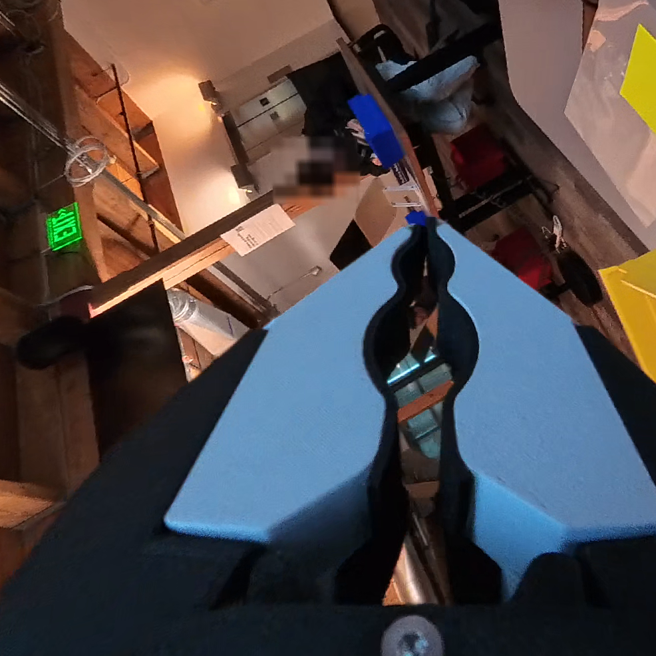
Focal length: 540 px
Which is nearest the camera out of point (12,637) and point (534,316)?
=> Point (12,637)
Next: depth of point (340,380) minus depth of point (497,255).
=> About -369.9 cm
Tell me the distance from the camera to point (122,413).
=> About 350.4 cm
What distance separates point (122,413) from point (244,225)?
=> About 134.0 cm
